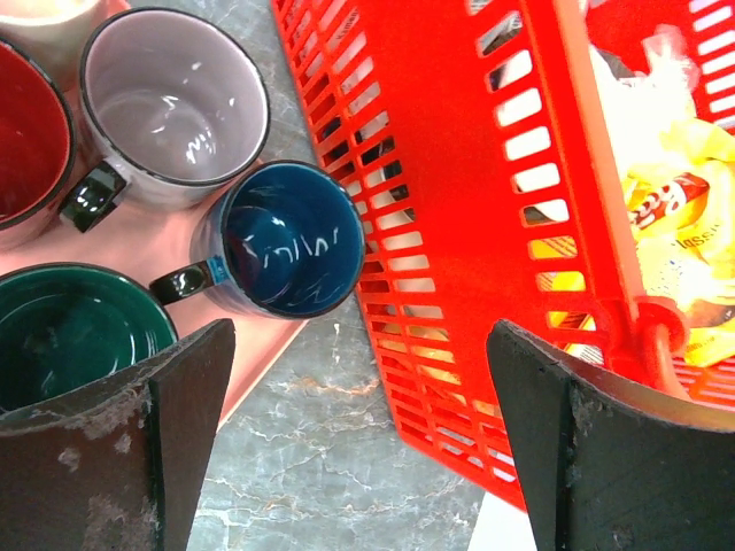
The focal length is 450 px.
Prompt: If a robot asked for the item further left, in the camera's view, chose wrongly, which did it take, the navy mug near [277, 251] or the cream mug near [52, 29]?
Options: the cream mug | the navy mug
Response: the navy mug

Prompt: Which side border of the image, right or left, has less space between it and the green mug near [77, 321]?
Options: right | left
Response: left

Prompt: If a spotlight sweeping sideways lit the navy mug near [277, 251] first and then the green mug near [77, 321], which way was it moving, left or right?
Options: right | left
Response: left

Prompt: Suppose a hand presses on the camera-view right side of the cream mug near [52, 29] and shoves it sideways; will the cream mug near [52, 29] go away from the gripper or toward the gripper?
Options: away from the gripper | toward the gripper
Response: away from the gripper

